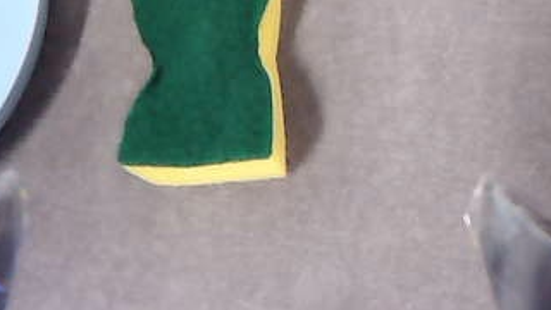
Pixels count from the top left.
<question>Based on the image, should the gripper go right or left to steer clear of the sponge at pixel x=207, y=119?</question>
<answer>right</answer>
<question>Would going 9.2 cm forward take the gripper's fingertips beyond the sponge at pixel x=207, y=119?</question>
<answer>nope</answer>
